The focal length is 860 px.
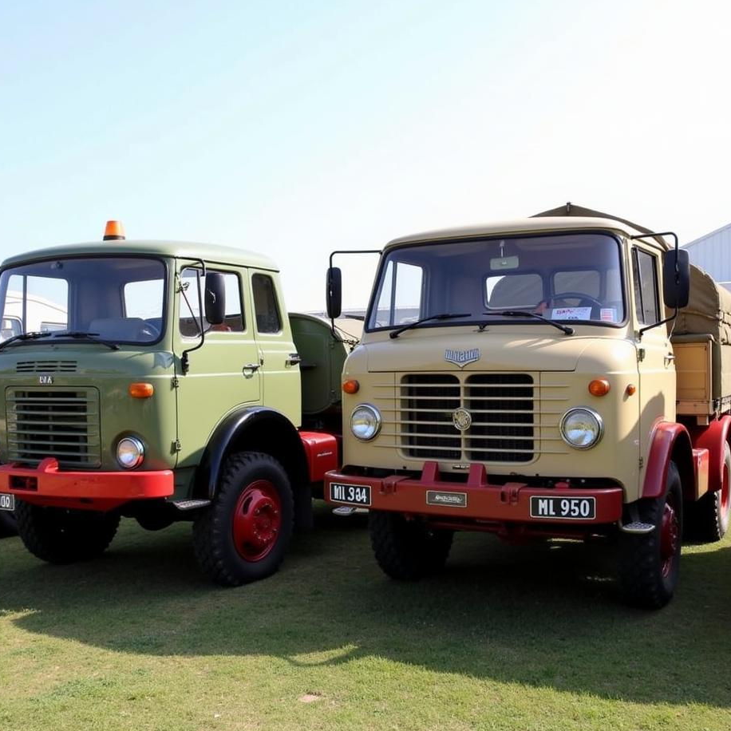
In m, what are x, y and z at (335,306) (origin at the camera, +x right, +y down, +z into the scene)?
(-0.23, -0.46, 6.71)

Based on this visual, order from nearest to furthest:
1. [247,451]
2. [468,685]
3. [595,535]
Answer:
[468,685]
[595,535]
[247,451]

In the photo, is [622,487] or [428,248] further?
[428,248]

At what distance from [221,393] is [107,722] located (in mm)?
2925

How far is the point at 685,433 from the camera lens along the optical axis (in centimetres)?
605

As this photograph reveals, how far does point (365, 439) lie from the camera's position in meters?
5.79

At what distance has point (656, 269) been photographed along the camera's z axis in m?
6.51

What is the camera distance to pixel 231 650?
16.5 feet

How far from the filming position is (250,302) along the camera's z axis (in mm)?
7123

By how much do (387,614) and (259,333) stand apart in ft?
8.68

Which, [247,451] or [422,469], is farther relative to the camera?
[247,451]

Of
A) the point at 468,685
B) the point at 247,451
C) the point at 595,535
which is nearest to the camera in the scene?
the point at 468,685

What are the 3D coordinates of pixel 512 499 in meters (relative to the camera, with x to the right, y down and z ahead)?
(0.87, 0.79, 5.05)

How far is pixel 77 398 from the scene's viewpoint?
606 cm

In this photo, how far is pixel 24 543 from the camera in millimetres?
7267

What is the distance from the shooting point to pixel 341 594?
20.3 ft

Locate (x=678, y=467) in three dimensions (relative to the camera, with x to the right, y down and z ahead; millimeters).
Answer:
(2328, 757, 6366)

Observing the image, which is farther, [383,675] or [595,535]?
[595,535]

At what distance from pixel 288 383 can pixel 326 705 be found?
3.57 meters

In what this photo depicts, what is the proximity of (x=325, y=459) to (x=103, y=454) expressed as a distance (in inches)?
86.9

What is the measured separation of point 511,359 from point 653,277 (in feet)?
5.91

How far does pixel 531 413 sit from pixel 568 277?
1052 mm

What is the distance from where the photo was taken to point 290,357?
748 centimetres
